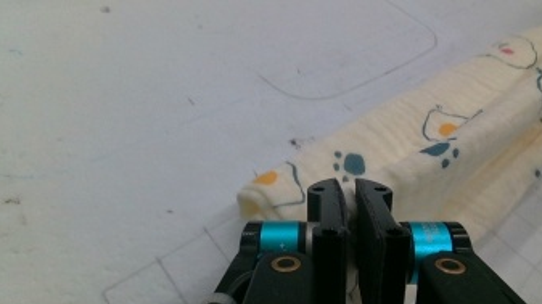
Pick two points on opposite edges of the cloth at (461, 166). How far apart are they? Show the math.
True size: about 8.1 cm
Edges: (418, 87), (495, 226)
Size in the image = sqrt((495 - 418)^2 + (226 - 87)^2) = 159 px
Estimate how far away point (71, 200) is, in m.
0.14
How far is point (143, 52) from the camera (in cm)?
19.5
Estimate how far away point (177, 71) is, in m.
0.19
